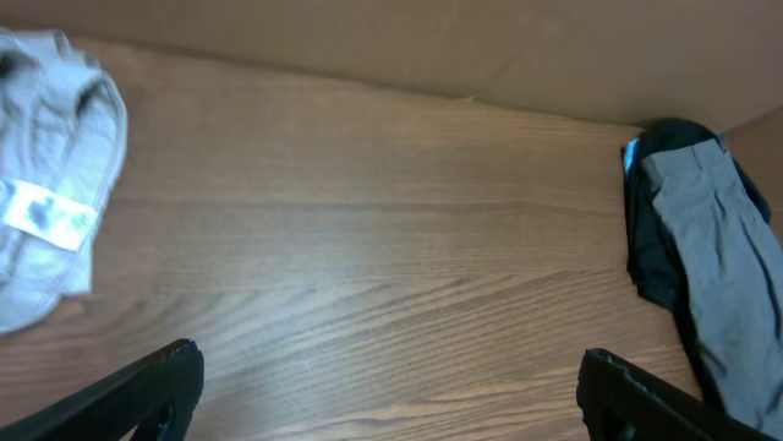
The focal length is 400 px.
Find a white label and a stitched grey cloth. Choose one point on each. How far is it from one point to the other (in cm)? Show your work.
White label: pixel (42, 213), depth ≈ 29.5 cm
Stitched grey cloth: pixel (711, 216), depth ≈ 67.7 cm
Offset across the image ≈ 81.2 cm
Depth offset = 67.7 − 29.5 = 38.2 cm
Straight-line distance = √(offset across the image² + depth offset²) = √(81.2² + 38.2²) = 89.7 cm
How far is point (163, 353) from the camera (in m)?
0.081
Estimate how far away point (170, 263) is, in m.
0.346
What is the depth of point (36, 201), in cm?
29.6
